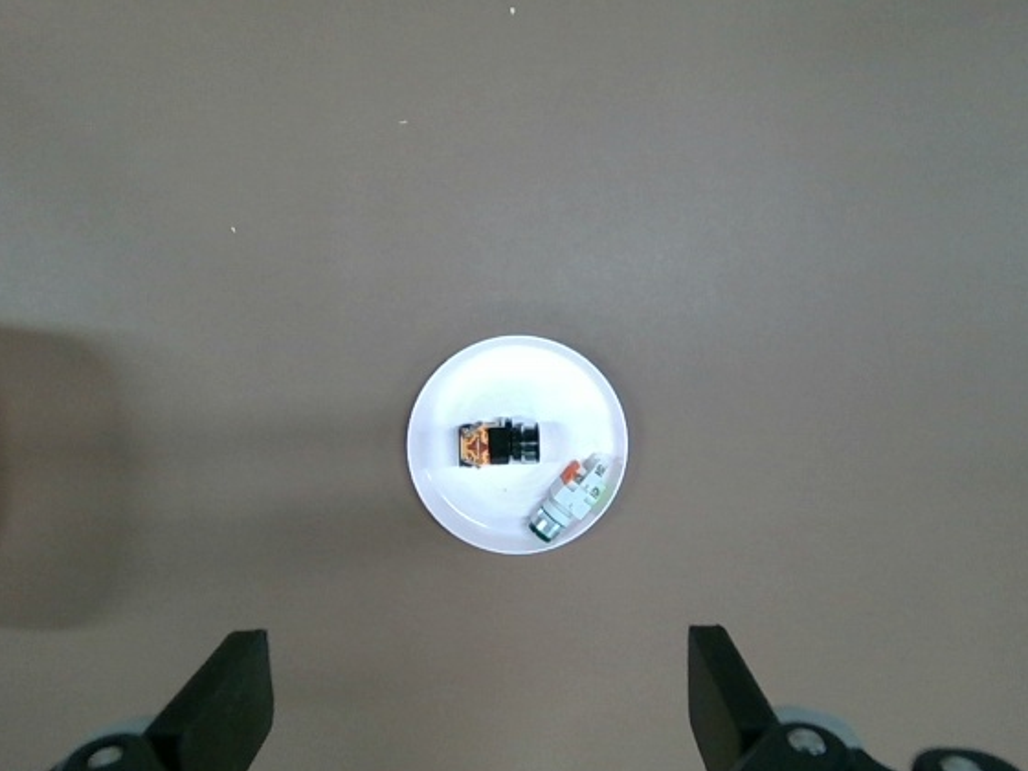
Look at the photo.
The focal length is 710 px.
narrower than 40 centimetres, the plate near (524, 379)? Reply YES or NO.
YES
